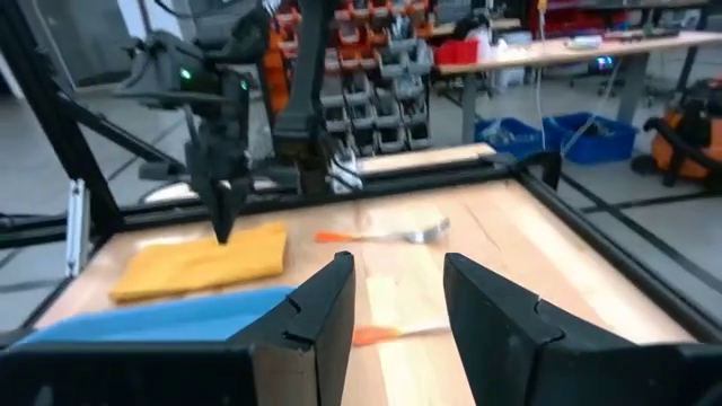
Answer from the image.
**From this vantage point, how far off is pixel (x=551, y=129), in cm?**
266.8

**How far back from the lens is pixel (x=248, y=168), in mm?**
447

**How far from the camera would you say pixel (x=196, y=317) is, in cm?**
42.1

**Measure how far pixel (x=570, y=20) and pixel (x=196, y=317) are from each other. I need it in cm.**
467.6

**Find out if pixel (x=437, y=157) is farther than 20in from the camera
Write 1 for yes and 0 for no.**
1

